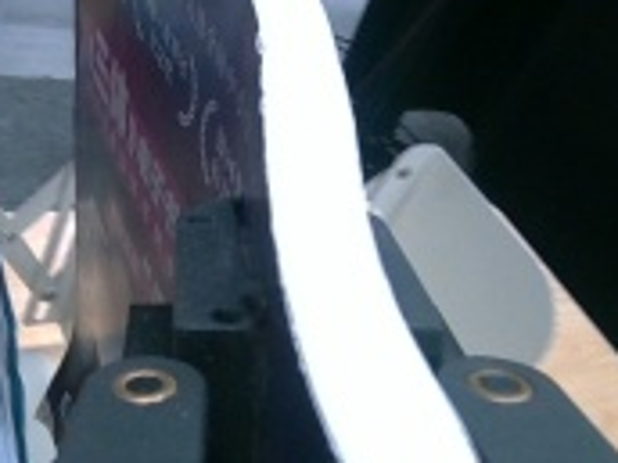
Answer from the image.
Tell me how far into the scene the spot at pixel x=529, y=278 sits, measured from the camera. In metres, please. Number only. 0.442
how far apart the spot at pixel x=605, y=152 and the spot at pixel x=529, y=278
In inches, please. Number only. 48.8
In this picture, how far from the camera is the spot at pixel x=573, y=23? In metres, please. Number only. 1.653
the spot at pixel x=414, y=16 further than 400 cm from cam Nope.
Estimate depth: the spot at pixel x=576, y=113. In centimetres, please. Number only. 163.9
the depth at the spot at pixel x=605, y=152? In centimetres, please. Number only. 158.7
